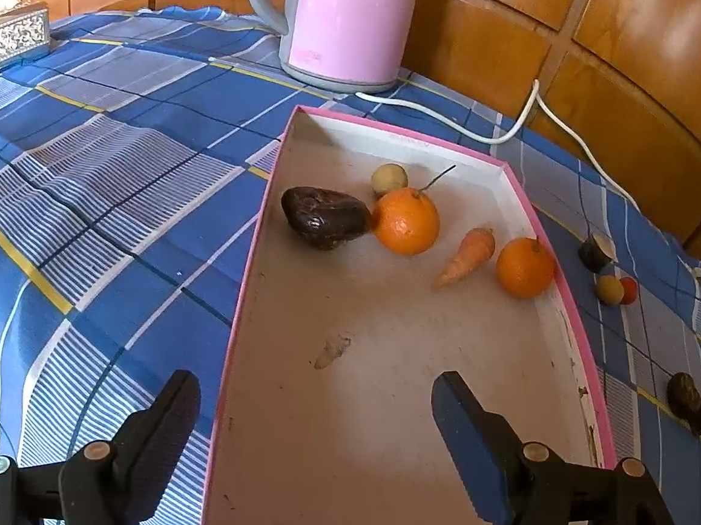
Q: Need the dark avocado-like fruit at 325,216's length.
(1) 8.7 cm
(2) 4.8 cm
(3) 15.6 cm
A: 2
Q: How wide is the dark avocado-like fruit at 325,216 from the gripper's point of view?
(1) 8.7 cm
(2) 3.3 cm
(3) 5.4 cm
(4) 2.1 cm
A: 2
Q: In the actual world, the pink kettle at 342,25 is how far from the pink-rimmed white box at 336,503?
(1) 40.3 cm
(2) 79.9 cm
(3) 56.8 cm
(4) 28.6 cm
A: 1
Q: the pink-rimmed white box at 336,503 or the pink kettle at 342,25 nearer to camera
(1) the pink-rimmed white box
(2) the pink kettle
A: 1
